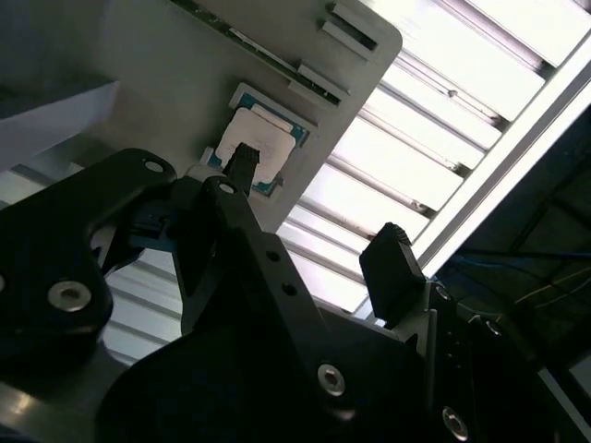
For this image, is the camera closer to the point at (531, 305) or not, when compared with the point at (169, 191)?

nope

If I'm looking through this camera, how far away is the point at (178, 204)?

Looks like 10.3 cm.

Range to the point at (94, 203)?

Looks like 8.2 cm.

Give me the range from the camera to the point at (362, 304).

About 32.6 cm.

